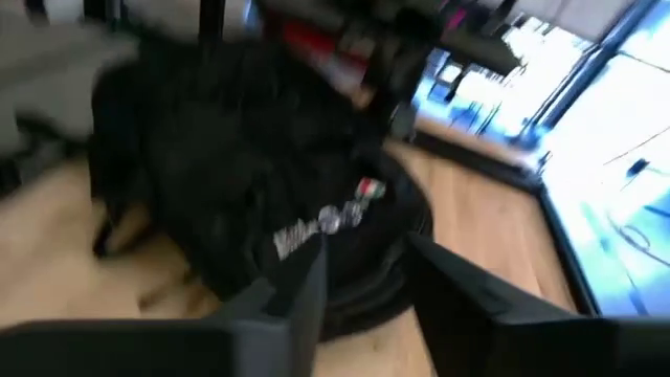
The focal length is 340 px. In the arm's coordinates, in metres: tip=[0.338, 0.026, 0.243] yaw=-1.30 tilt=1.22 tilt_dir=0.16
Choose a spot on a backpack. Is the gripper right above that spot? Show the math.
Backpack: at (241, 157)
Spot straight below the gripper: below the picture
Gap right in the picture ≈ -0.069 m
Gap up in the picture ≈ 0.223 m
Picture right, in the arm's axes = (cos(yaw), sin(yaw)) = (cos(-1.30), sin(-1.30)) = (0.267, -0.964)
Picture up, in the arm's axes = (-sin(yaw), cos(yaw)) = (0.964, 0.267)
Move = gap right * picture right + gap up * picture up = -0.069 * (0.267, -0.964) + 0.223 * (0.964, 0.267) = (0.197, 0.126) m
Goal = tip + move = (0.338, 0.026) + (0.197, 0.126) = (0.535, 0.152) m
Distance to move = sqrt(0.197^2 + 0.126^2) = 0.234 m
Lined up (within 0.02 m)? 0.234 >= 0.02, so no
